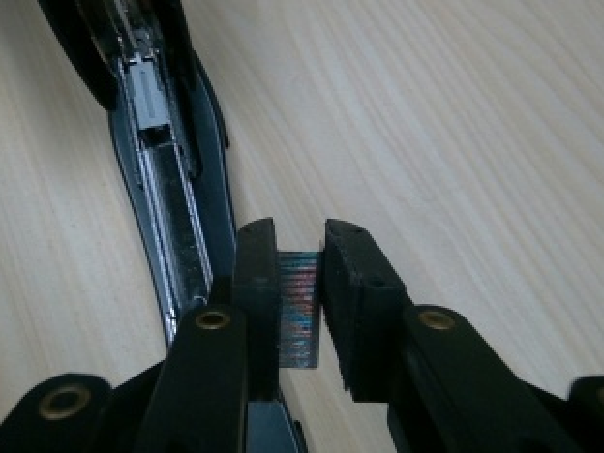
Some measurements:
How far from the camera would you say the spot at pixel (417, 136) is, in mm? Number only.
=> 211
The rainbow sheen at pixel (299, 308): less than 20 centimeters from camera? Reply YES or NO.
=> YES.
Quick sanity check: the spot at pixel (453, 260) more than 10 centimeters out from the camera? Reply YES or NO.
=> YES.
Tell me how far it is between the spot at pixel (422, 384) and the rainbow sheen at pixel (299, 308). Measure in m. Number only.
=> 0.040
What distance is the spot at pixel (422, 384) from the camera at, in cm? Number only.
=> 6.3
